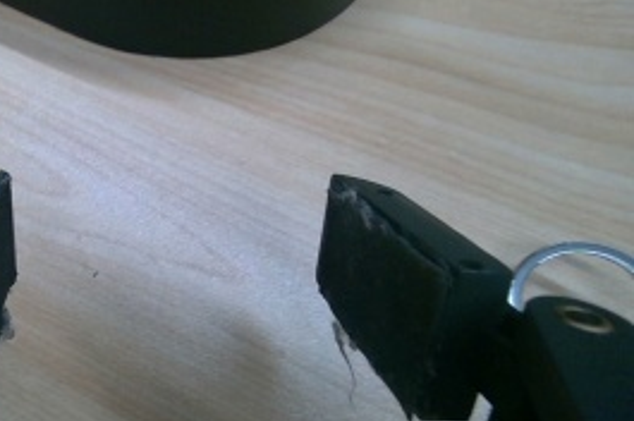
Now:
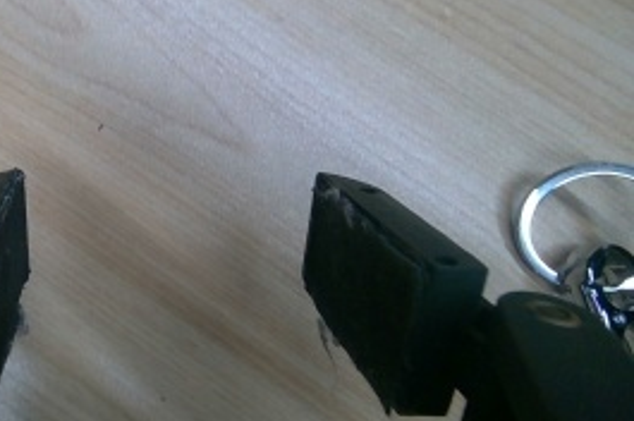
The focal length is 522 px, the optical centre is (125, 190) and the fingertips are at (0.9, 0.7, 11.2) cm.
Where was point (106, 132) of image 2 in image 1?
[101, 278]
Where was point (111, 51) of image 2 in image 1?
[97, 206]
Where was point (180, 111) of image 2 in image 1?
[167, 250]
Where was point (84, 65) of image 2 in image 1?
[75, 221]
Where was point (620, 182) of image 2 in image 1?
[591, 265]
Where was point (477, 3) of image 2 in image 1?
[404, 131]
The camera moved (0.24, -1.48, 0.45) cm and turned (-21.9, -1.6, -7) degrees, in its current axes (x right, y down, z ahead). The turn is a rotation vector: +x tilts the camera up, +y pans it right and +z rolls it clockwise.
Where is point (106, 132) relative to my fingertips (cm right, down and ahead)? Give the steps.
In image 1: (101, 278)
Lens distortion: small
Without the rotation = (101, 278) rotated by (21.9, 1.6, 7) degrees = (117, 74)
Shift in y = 74 − 132 = -58 px
Pixels from centre = 74 − 190 = -116 px
Depth = (focal length × move down − pixels from centre × move ahead) ÷ shift = (522 × (-1.48) − (-116) × 0.45) ÷ (-58) = (-772.56 − (-52.2)) ÷ (-58) = -720.36 ÷ (-58) = 12.4 cm
Right of the camera = (x − centre x) × depth ÷ focal length = (106 − 125) × 12.4 ÷ 522 = -0.5 cm
Down from the camera = (y − centre y) × depth ÷ focal length = (132 − 190) × 12.4 ÷ 522 = -1.4 cm
From the fingertips = (right, down, depth) − fingertips = (-0.5, -1.4, 12.4) − (0.9, 0.7, 11.2) = (-1.4, -2.1, 1.2) cm
Is that point where the fingertips would close? no
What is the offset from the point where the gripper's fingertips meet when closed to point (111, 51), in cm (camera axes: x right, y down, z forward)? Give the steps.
In image 1: (97, 206)
Lens distortion: small
Without the rotation = (97, 206) rotated by (21.9, 1.6, 7) degrees = (121, -4)
Shift in y = -4 − 51 = -55 px
Pixels from centre = -4 − 190 = -194 px
Depth = (focal length × move down − pixels from centre × move ahead) ÷ shift = (522 × (-1.48) − (-194) × 0.45) ÷ (-55) = (-772.56 − (-87.3)) ÷ (-55) = -685.26 ÷ (-55) = 12.5 cm
Right of the camera = (x − centre x) × depth ÷ focal length = (111 − 125) × 12.5 ÷ 522 = -0.3 cm
Down from the camera = (y − centre y) × depth ÷ focal length = (51 − 190) × 12.5 ÷ 522 = -3.3 cm
From the fingertips = (right, down, depth) − fingertips = (-0.3, -3.3, 12.5) − (0.9, 0.7, 11.2) = (-1.2, -4.0, 1.3) cm
Is that point where the fingertips would close? no
